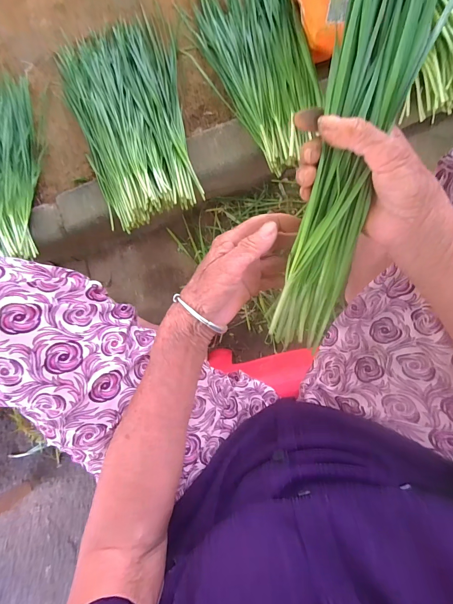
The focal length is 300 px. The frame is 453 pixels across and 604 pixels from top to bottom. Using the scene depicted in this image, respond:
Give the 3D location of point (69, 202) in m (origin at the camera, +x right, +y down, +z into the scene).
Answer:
(-0.355, -0.224, 0.675)

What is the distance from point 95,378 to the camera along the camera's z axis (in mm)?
285

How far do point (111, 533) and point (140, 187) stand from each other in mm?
511

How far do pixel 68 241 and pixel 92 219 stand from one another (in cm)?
17.2

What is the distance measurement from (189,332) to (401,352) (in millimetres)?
204

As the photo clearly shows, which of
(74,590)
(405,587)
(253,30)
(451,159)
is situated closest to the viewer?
(405,587)

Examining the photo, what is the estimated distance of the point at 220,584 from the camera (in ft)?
0.66

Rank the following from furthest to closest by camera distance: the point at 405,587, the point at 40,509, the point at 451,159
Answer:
the point at 40,509 → the point at 451,159 → the point at 405,587

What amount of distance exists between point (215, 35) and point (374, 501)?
79.2 cm

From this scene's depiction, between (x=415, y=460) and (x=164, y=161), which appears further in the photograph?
(x=164, y=161)

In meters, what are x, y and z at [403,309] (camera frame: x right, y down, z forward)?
(0.169, 0.007, 0.287)

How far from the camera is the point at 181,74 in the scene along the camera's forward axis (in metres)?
0.63

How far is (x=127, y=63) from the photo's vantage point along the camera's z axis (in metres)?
0.62

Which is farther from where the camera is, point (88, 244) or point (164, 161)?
point (88, 244)

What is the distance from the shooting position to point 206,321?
0.872 ft

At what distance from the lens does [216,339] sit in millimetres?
747

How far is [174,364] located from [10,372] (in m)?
0.14

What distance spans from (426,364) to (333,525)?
0.16 meters

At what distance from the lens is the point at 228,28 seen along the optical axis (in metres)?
0.59

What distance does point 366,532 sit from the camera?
0.21 meters

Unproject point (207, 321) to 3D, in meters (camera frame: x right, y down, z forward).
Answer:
(-0.017, 0.018, 0.266)

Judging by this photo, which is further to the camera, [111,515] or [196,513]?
[196,513]

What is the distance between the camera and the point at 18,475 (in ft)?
2.89
